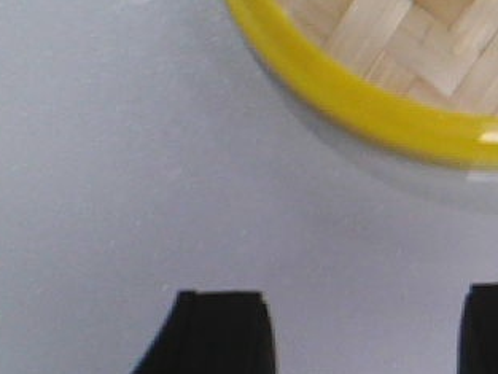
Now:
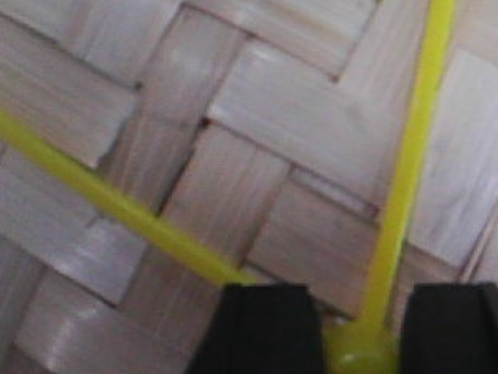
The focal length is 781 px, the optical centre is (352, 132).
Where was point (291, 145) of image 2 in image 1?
out of view
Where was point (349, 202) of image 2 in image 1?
out of view
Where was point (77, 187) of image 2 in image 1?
out of view
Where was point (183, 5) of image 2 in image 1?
out of view
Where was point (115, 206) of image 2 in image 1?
out of view
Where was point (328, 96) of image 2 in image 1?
out of view
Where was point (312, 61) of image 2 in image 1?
out of view
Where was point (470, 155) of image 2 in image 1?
out of view
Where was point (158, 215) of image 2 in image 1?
out of view
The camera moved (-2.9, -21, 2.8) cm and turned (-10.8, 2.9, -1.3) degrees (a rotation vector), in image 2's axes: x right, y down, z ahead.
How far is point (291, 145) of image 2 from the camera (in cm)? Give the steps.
Match in image 1: out of view, so can't triangulate
Depth by eye ≈ 13.8 cm
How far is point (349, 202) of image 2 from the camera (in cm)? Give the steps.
Match in image 1: out of view, so can't triangulate
Depth by eye ≈ 13.7 cm
